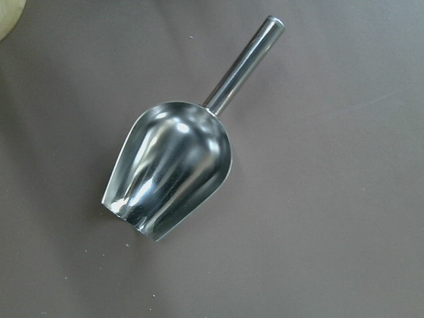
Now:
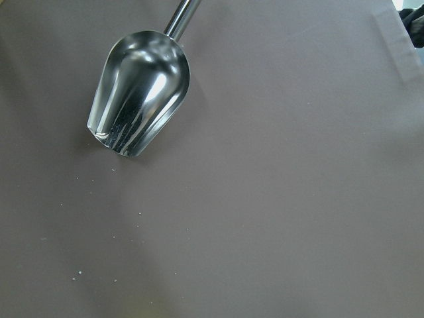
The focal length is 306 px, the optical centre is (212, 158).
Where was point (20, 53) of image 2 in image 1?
[28, 98]
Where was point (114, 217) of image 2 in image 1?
[124, 298]
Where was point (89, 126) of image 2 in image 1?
[104, 202]
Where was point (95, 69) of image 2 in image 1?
[117, 126]
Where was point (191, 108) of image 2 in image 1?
[226, 182]
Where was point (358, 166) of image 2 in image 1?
[410, 265]
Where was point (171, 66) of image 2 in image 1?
[210, 141]
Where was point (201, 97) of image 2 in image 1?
[239, 169]
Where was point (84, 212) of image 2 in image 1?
[91, 289]
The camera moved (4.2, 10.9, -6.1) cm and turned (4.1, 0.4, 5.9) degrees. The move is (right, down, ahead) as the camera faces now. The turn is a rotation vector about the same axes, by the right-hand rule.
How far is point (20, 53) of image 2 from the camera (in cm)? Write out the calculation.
Match in image 1: (28, 98)
Lens distortion: small
With the camera's turn undone = (28, 98) rotated by (-4.1, -0.4, -5.9) degrees = (23, 139)
Parallax in y = 139 - 53 = 86 px
Pixels from centre = 139 - 158 = -19 px
Depth = (focal length * move down - pixels from centre * move ahead) / parallax = (306 * 10.9 - (-19) * (-6.1)) / 86 = (3335.4 - 115.9) / 86 = 3219.5 / 86 = 37.4 cm
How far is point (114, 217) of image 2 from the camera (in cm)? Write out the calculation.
Match in image 1: (124, 298)
Lens distortion: small
With the camera's turn undone = (124, 298) rotated by (-4.1, -0.4, -5.9) degrees = (135, 335)
Parallax in y = 335 - 217 = 118 px
Pixels from centre = 335 - 158 = 177 px
Depth = (focal length * move down - pixels from centre * move ahead) / parallax = (306 * 10.9 - 177 * (-6.1)) / 118 = (3335.4 - (-1079.7)) / 118 = 4415.1 / 118 = 37.4 cm
